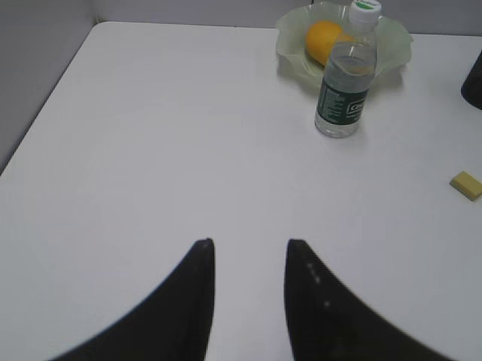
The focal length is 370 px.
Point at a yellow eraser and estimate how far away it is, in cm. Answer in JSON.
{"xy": [462, 182], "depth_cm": 43.9}
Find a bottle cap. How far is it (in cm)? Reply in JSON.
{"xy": [365, 11], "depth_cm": 38.3}
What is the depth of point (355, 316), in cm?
7.6
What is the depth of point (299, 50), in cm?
61.7
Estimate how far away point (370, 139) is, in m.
0.501
